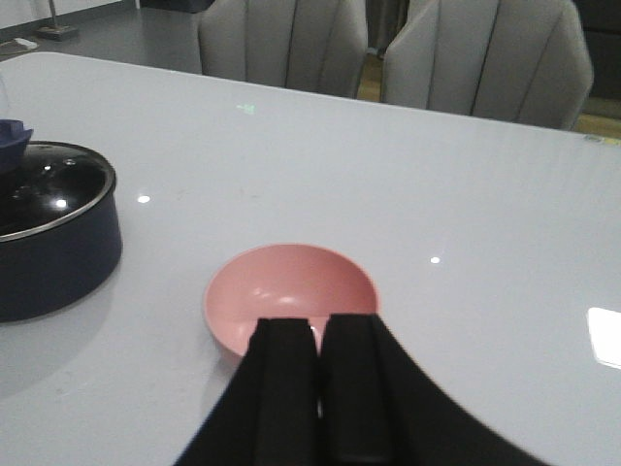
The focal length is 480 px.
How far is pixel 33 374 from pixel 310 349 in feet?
1.147

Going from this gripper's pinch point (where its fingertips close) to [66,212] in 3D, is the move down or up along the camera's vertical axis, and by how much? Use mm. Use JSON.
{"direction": "up", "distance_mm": 39}

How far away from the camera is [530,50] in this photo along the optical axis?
114.5 centimetres

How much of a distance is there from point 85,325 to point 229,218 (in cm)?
19.6

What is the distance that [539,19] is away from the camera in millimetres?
1131

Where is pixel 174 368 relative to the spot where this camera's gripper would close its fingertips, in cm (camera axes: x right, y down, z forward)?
(-10.7, 8.2, 25.7)

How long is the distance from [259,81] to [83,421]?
1.219 metres

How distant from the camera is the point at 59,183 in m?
0.414

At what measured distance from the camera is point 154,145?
70.0cm

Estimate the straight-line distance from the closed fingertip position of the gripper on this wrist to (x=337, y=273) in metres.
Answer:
0.284

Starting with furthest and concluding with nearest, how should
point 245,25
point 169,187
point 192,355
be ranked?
point 245,25 > point 169,187 > point 192,355

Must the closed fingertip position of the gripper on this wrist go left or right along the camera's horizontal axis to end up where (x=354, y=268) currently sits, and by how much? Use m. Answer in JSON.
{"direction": "right", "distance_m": 0.035}

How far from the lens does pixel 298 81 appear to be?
1395 mm

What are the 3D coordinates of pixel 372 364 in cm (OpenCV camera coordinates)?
(1.2, 2.7, 9.1)

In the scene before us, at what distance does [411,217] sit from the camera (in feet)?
1.876

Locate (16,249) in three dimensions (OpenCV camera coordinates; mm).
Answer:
(-215, 21, 356)

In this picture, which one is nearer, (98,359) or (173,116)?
(98,359)

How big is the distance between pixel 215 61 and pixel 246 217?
937mm

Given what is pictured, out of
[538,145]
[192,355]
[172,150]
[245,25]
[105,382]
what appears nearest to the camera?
[105,382]

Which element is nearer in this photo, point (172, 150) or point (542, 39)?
point (172, 150)

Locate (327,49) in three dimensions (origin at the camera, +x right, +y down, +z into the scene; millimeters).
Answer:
(53, -468, 1303)

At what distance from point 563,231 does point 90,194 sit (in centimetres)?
50.8

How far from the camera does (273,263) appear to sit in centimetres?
40.7

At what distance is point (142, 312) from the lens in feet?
1.381

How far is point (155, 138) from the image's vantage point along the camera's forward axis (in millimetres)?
719

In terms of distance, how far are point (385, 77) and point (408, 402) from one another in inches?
47.32

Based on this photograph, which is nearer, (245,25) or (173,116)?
(173,116)
